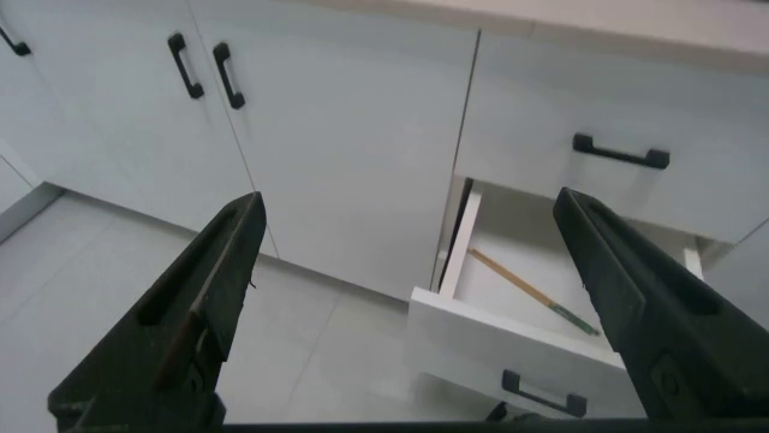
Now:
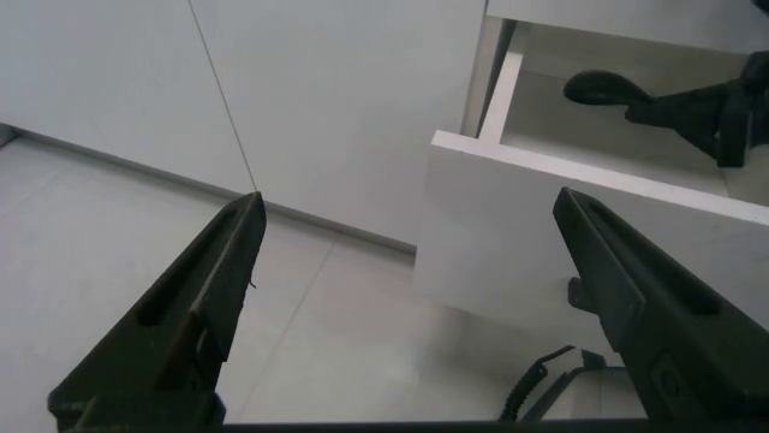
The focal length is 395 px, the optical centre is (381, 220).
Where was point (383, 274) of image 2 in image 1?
[381, 321]
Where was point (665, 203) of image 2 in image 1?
[547, 348]
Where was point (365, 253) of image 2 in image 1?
[366, 302]
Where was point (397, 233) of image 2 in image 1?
[391, 294]
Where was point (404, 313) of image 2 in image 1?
[397, 355]
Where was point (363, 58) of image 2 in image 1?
[366, 189]
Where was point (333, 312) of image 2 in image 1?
[340, 354]
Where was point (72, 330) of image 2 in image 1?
hidden
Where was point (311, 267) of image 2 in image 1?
[322, 315]
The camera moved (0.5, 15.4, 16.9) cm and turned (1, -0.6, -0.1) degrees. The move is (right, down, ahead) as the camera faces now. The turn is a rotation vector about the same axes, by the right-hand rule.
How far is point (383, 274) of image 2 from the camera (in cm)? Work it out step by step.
In image 1: (381, 321)
Lens distortion: small
With the camera's turn undone = (381, 321) rotated by (-1, 0.6, 0.1) degrees = (385, 328)
Shift in y = 328 - 274 = 54 px
Pixels from centre = 328 - 220 = 108 px
Depth = (focal length * move down - pixels from centre * move ahead) / shift = (395 * 15.4 - 108 * 16.9) / 54 = (6083 - 1825.2) / 54 = 4257.8 / 54 = 78.8 cm
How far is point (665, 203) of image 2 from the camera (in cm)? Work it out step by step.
In image 1: (547, 348)
Lens distortion: small
With the camera's turn undone = (547, 348) rotated by (-1, 0.6, 0.1) degrees = (553, 357)
Shift in y = 357 - 203 = 154 px
Pixels from centre = 357 - 220 = 137 px
Depth = (focal length * move down - pixels from centre * move ahead) / shift = (395 * 15.4 - 137 * 16.9) / 154 = (6083 - 2315.3) / 154 = 3767.7 / 154 = 24.5 cm
